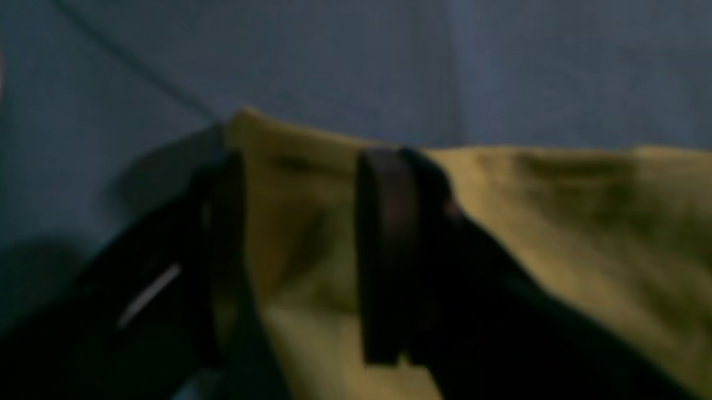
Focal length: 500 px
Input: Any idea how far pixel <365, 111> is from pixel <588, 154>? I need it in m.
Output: They're about 0.071m apart.
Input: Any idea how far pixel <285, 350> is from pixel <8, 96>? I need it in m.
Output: They're about 0.106m apart.
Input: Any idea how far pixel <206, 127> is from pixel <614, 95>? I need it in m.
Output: They're about 0.133m apart.
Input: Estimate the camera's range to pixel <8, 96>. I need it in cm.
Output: Roughly 13.5cm from the viewpoint.
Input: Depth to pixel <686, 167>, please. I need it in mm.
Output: Somewhere near 171mm.
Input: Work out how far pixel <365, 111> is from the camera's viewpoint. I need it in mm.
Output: About 157mm from the camera.
